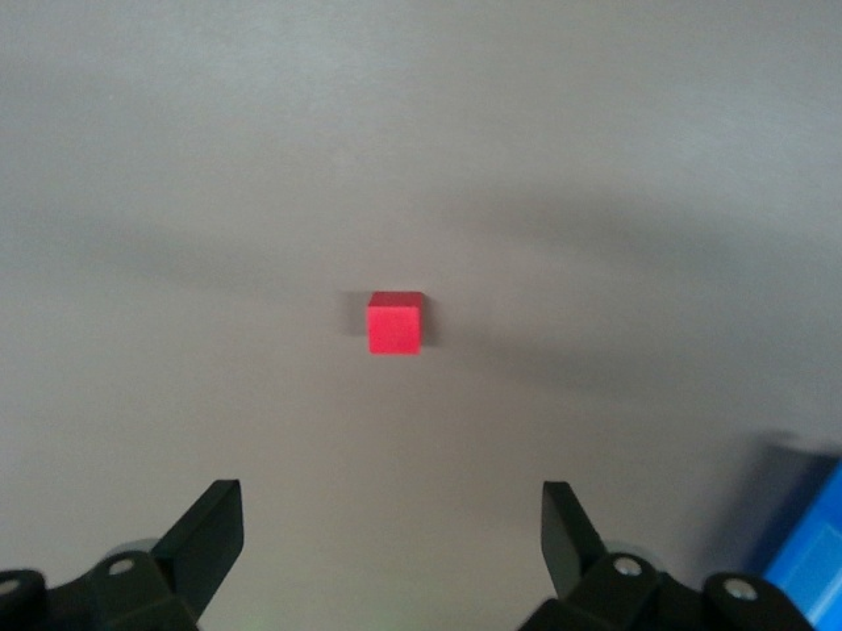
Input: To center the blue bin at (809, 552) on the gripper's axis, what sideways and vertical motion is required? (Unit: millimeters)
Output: right 289 mm, then down 124 mm
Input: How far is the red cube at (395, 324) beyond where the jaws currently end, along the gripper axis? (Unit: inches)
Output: 7 in
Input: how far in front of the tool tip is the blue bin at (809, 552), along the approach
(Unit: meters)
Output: 0.19 m
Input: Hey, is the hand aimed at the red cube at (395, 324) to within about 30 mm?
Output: no
